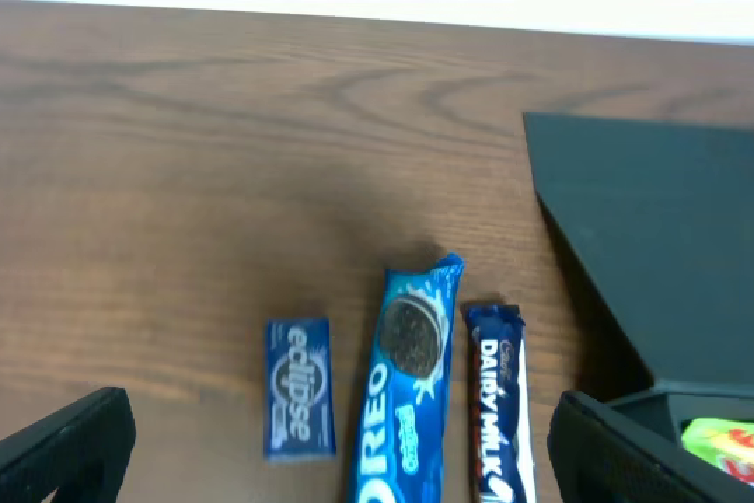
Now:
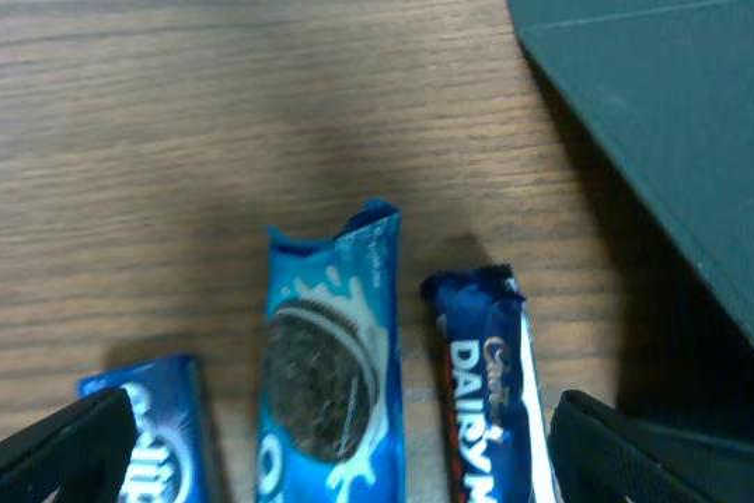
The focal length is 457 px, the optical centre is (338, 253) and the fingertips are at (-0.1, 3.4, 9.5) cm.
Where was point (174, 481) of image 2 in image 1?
[315, 384]
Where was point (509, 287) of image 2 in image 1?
[517, 317]
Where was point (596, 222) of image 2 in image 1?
[569, 299]
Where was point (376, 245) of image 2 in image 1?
[449, 277]
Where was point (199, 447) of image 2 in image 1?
[329, 369]
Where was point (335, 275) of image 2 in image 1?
[429, 286]
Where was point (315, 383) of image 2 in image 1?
[412, 337]
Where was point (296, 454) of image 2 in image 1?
[397, 371]
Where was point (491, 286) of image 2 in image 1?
[507, 315]
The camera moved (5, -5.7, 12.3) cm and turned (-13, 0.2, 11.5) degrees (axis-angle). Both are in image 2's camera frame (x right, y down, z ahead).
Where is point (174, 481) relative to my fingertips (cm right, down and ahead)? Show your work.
Match in image 1: (315, 384)
Lens distortion: small
Corrected for the turn = (315, 384) rotated by (13, -0.2, -11.5) degrees = (330, 280)
Shift in y = 280 - 481 = -201 px
Pixels from centre = 280 - 253 = 27 px
Depth = (focal length * move down - pixels from centre * move ahead) / shift = (457 * (-5.7) - 27 * 12.3) / (-201) = (-2604.9 - 332.1) / (-201) = -2937 / (-201) = 14.6 cm
Right of the camera = (x - centre x) * depth / focal length = (174 - 338) * 14.6 / 457 = -5.2 cm
Down from the camera = (y - centre y) * depth / focal length = (481 - 253) * 14.6 / 457 = 7.3 cm
Offset = (right, down, depth) - fingertips = (-5.2, 7.3, 14.6) - (-0.1, 3.4, 9.5) = (-5.1, 3.9, 5.1) cm
Between the fingers? no
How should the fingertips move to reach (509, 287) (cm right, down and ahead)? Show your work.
Match in image 1: (517, 317)
Lens distortion: small
Corrected for the turn = (517, 317) rotated by (13, -0.2, -11.5) degrees = (514, 177)
Shift in y = 177 - 287 = -110 px
Pixels from centre = 177 - 253 = -76 px
Depth = (focal length * move down - pixels from centre * move ahead) / shift = (457 * (-5.7) - (-76) * 12.3) / (-110) = (-2604.9 - (-934.8)) / (-110) = -1670.1 / (-110) = 15.2 cm
Right of the camera = (x - centre x) * depth / focal length = (509 - 338) * 15.2 / 457 = 5.7 cm
Down from the camera = (y - centre y) * depth / focal length = (287 - 253) * 15.2 / 457 = 1.1 cm
Offset = (right, down, depth) - fingertips = (5.7, 1.1, 15.2) - (-0.1, 3.4, 9.5) = (5.8, -2.3, 5.7) cm
Between the fingers? no
